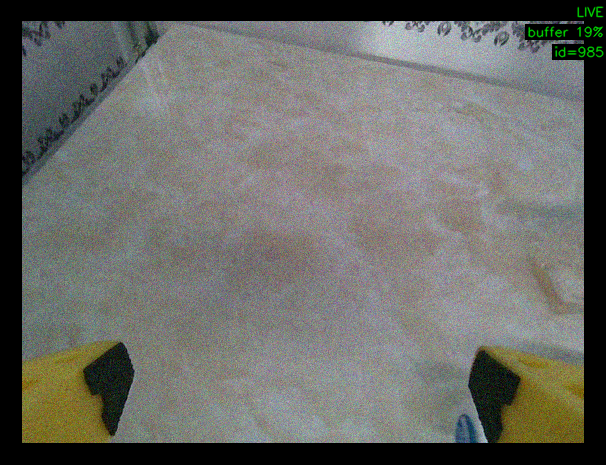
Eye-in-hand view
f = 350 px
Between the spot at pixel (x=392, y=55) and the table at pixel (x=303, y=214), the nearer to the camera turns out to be the table at pixel (x=303, y=214).
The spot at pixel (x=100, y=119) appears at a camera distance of 326 mm.
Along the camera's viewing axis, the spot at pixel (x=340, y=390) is 208 mm out.
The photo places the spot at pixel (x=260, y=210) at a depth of 277 mm.
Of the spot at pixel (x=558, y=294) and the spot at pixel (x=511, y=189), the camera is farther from the spot at pixel (x=511, y=189).
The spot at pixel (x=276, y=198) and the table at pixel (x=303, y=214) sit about 27 mm from each other.
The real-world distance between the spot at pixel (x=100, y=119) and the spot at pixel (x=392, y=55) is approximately 323 mm.
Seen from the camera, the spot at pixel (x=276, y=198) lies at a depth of 284 mm.
